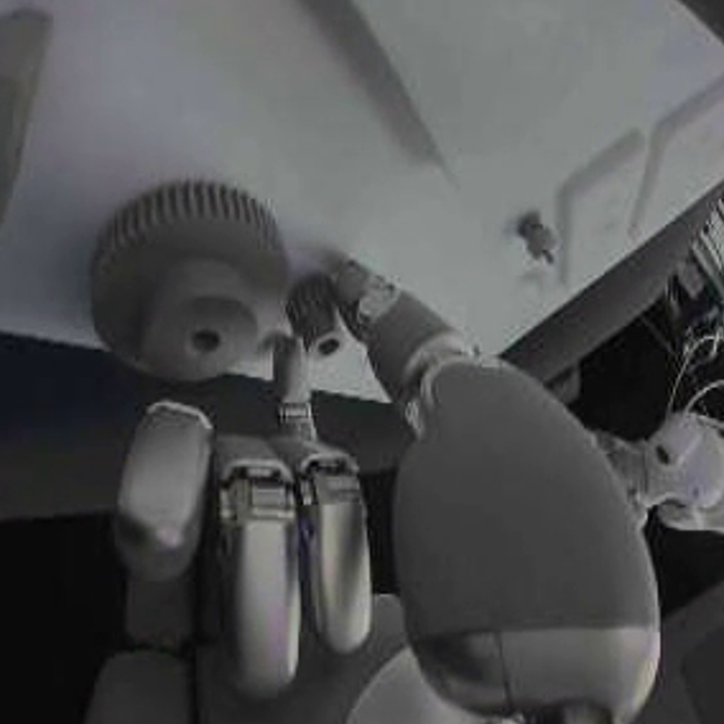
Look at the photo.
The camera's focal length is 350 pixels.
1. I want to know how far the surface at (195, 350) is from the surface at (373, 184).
It comes to 6.8 cm.
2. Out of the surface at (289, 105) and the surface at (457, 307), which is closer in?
Should be the surface at (289, 105).
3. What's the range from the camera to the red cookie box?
I can't see the red cookie box here.
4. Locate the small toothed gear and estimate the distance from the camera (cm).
(187, 268), 8.0 cm
